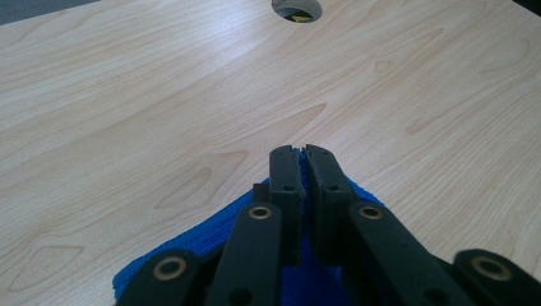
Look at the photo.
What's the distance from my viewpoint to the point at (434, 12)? 0.292 m.
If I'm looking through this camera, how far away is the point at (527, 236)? 0.172 m.
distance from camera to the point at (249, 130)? 0.184 m.
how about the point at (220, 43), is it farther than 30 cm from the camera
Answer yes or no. No.
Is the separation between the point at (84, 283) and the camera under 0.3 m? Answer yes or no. Yes.
